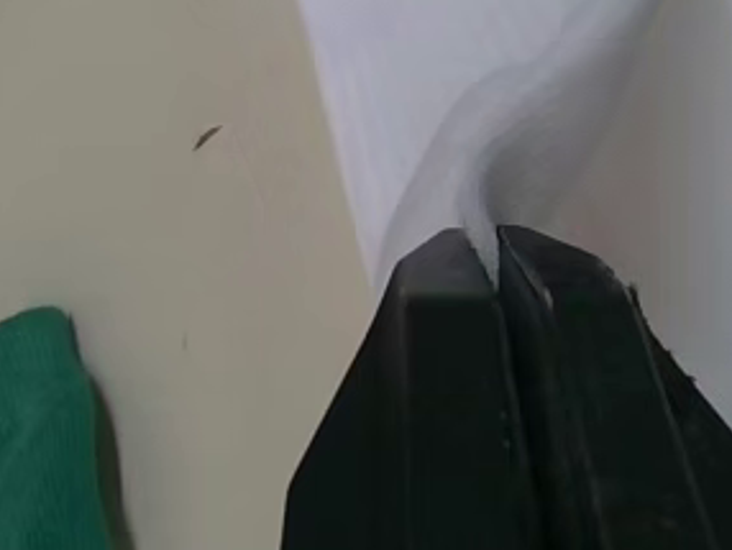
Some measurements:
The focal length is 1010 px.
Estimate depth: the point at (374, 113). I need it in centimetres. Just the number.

17.6

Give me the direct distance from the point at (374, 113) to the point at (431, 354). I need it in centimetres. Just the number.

11.1

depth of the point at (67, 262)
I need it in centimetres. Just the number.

22.2

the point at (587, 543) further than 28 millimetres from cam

Yes

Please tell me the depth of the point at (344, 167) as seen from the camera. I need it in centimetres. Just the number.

18.2

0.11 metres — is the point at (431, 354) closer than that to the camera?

Yes

